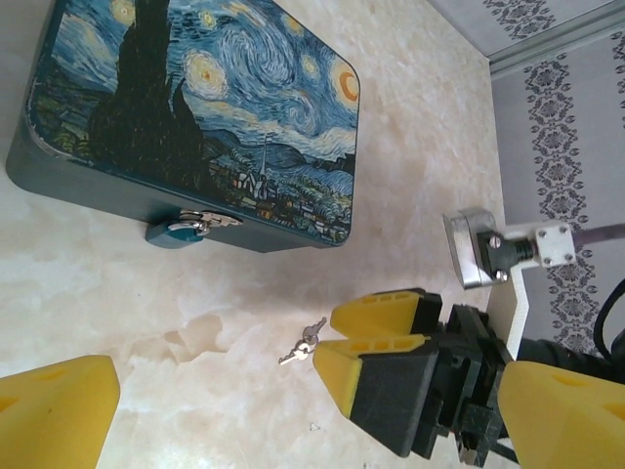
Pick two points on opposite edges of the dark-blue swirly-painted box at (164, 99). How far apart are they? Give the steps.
Actual size ≈ 17.5 cm
Edge pixels: (32, 65), (355, 149)
Size in the image = √((355 - 32)² + (149 - 65)²) = 334 px
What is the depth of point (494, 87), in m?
0.769
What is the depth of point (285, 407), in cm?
28.5
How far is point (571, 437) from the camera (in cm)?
7.1
